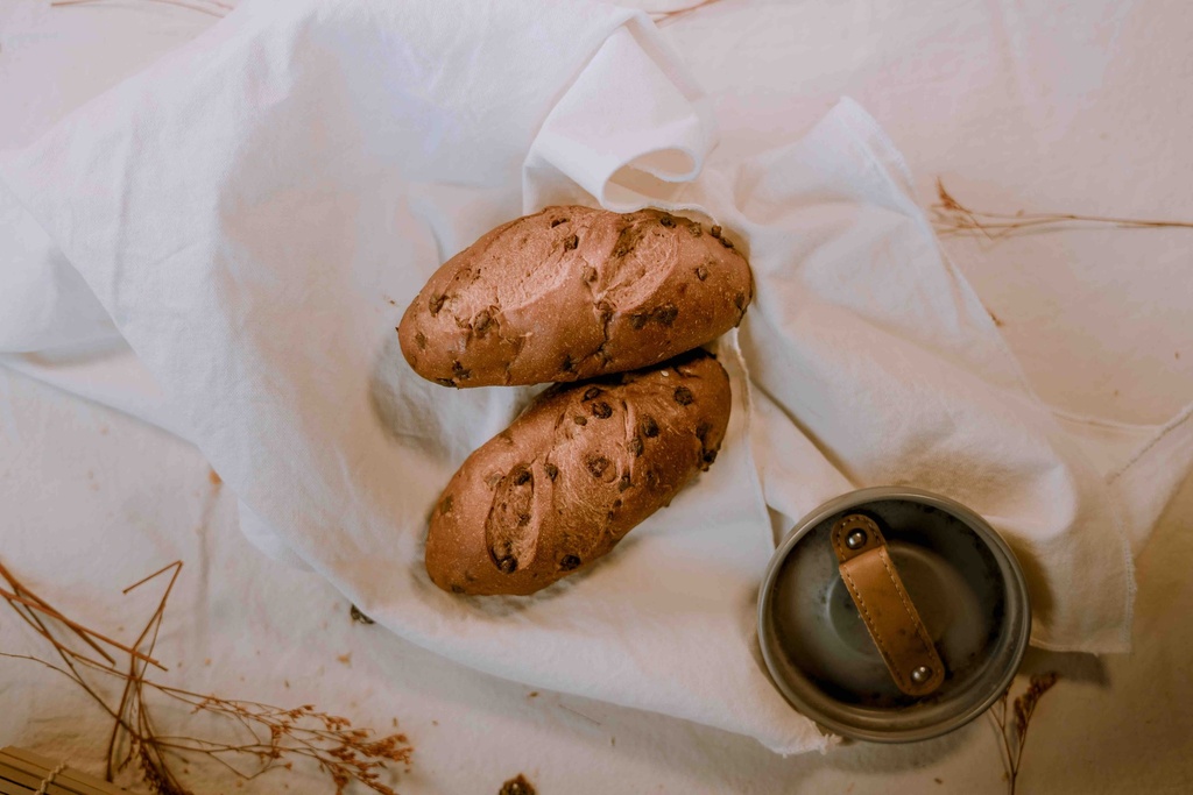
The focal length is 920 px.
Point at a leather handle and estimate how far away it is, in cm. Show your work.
Location: (886, 604)
Edge pixels: (845, 516), (929, 693)
Span in pixels = sqrt((929 - 845)**2 + (693 - 516)**2) = 196 px
Actual span ~ 8.3 cm
Depth = focal length * actual span / span in pixels = 920 * 8.3 / 196 = 39.0 cm
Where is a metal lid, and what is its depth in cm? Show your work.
Location: (936, 587)
Edge pixels: (761, 648), (1026, 587)
Span in pixels = sqrt((1026 - 761)**2 + (648 - 587)**2) = 272 px
Actual span ~ 12.3 cm
Depth = focal length * actual span / span in pixels = 920 * 12.3 / 272 = 41.6 cm
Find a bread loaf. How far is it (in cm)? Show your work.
Location: (576, 299)
Edge pixels: (399, 331), (747, 265)
Span in pixels = sqrt((747 - 399)**2 + (331 - 265)**2) = 354 px
Actual span ~ 14.6 cm
Depth = focal length * actual span / span in pixels = 920 * 14.6 / 354 = 37.9 cm
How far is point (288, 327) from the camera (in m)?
0.402
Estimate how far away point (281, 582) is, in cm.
45.2
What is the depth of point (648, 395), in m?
0.390
